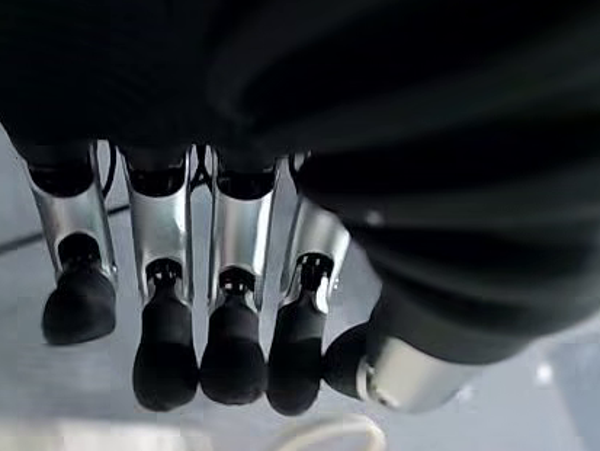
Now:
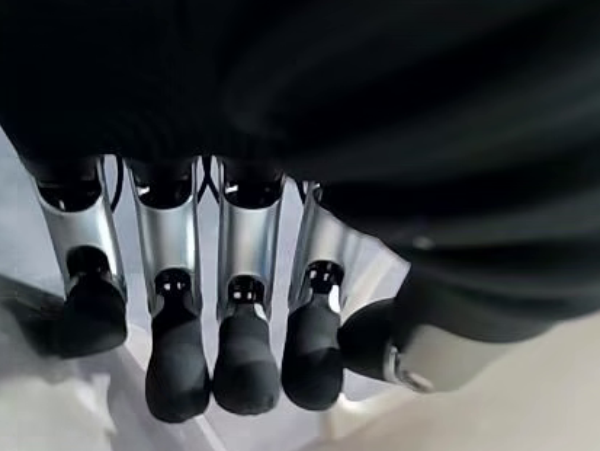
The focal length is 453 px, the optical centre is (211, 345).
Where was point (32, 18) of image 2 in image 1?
on the gripper
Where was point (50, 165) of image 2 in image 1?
on the gripper
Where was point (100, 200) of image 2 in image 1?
on the gripper
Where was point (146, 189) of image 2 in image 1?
on the gripper
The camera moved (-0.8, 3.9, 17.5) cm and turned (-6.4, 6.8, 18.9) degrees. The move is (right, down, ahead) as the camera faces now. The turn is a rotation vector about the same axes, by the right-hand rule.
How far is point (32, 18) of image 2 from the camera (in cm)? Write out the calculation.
Same point in image 1: it moves with the camera, so can't triangulate
Estimated depth ≈ 6.0 cm
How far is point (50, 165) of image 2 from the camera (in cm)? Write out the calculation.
Same point in image 1: it moves with the camera, so can't triangulate
Estimated depth ≈ 9.8 cm
